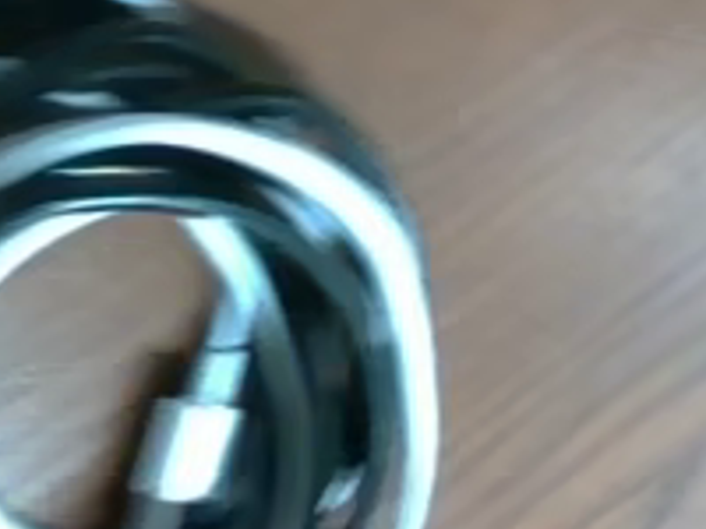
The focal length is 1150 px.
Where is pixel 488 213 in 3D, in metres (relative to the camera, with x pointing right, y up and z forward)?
(0.022, 0.009, 0.207)

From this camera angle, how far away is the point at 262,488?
17.2cm

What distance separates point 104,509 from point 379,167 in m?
0.068

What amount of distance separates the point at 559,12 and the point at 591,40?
0.43 inches

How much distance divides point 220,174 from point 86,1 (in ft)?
0.093

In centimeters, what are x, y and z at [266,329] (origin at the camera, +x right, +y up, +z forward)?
(-1.3, -0.9, 16.8)

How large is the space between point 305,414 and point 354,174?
3.6 cm

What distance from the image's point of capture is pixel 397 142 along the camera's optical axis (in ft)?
0.617

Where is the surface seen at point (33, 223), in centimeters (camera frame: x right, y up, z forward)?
(-3.8, 0.5, 13.4)

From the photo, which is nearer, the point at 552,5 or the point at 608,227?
the point at 552,5

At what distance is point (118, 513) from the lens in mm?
165

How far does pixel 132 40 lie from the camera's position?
0.142m

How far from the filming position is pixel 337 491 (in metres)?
0.178

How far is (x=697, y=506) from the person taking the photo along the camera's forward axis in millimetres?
274

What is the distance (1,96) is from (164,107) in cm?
2.0

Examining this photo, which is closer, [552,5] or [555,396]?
[552,5]

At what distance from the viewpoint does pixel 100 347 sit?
0.514ft

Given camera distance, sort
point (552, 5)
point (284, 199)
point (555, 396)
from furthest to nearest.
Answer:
1. point (555, 396)
2. point (552, 5)
3. point (284, 199)

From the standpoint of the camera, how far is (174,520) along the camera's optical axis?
16.5 cm

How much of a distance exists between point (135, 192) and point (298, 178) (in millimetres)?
24

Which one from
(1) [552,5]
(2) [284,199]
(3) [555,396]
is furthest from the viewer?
(3) [555,396]

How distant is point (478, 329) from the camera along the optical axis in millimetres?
211
